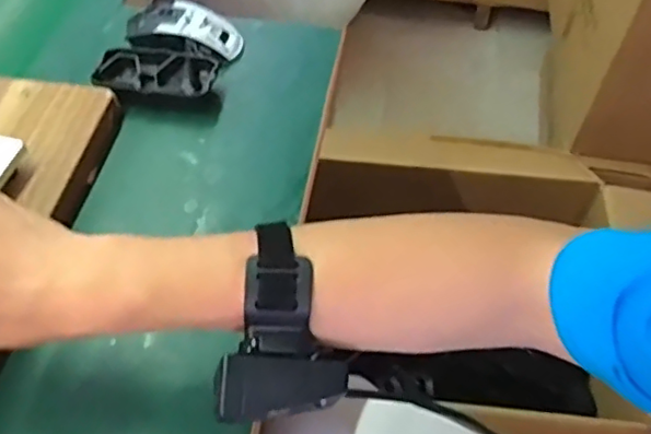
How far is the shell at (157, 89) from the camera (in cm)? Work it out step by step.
Edge pixels: (90, 76), (223, 97)
True size ~ 12.6 cm
Size in the image = sqrt((223 - 90)**2 + (97 - 76)**2) = 135 px
Focal length ~ 640 px
Distance from the camera = focal length * true size / size in the image = 640 * 12.6 / 135 = 59.7 cm
